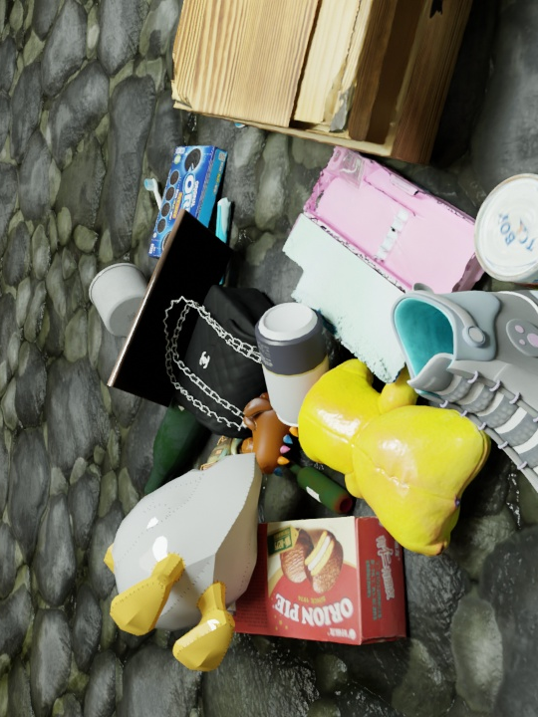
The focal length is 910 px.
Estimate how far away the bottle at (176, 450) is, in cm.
116.6
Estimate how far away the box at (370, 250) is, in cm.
86.2
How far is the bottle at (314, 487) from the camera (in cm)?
93.9
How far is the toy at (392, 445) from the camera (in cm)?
81.3
